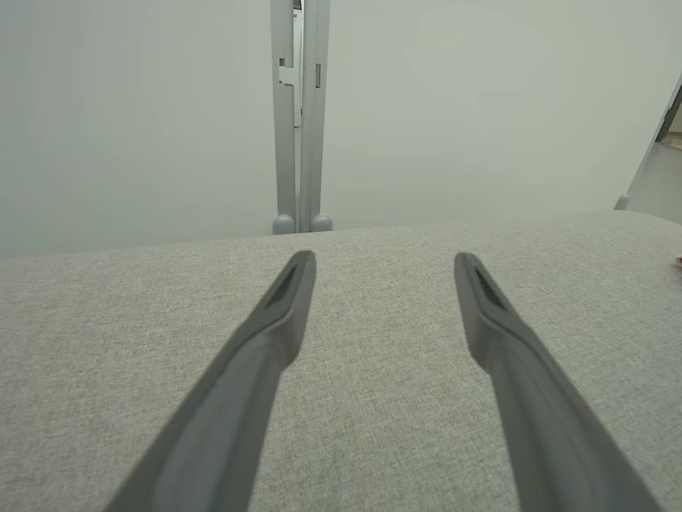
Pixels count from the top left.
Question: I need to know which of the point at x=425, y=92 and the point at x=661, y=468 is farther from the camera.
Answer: the point at x=425, y=92

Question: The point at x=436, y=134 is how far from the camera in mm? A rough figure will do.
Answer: 662 millimetres

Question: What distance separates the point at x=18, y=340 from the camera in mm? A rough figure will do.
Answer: 210 millimetres

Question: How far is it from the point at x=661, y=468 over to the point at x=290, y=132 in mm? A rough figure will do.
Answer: 595 millimetres

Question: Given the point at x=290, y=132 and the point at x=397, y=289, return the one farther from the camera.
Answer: the point at x=290, y=132

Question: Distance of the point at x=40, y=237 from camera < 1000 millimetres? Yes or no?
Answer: yes

